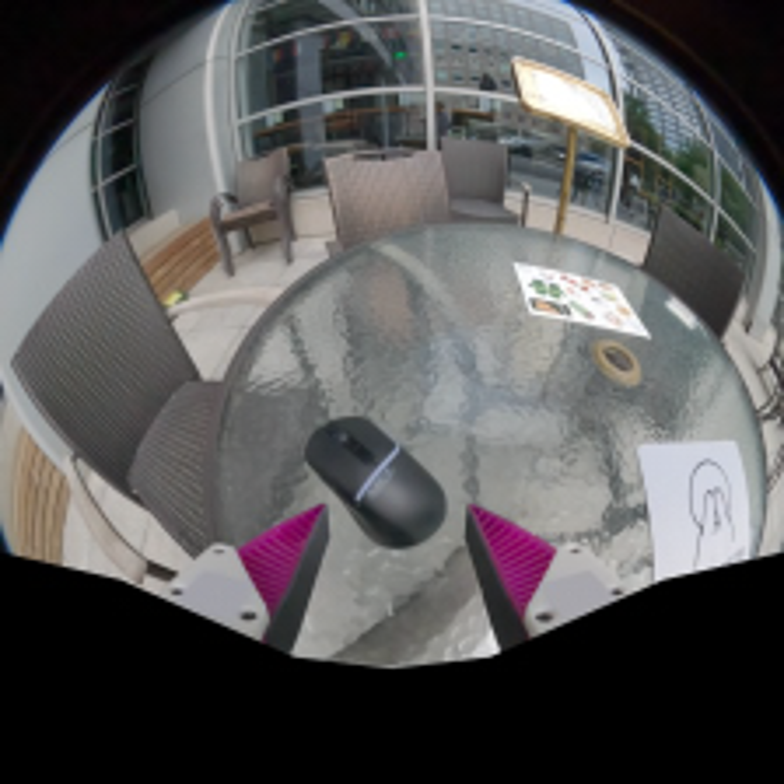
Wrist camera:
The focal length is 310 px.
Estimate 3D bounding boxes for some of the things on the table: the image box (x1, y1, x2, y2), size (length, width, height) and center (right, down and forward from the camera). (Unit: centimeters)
black computer mouse: [304, 416, 448, 550]; [10.6, 5.4, 4.4]; [-1.3, 6.3, 20.6] cm

